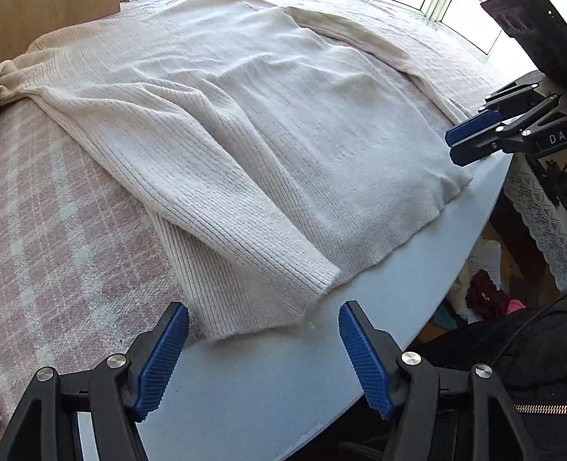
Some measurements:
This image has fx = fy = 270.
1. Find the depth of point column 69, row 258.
13.8 cm
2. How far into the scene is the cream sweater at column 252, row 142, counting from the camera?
18.6 cm
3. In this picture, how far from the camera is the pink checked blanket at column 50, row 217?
14.6 cm
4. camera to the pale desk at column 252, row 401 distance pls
12.6 cm
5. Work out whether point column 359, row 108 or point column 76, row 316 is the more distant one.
Point column 359, row 108
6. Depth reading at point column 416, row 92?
34.5 cm
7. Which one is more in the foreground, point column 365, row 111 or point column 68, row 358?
Point column 68, row 358
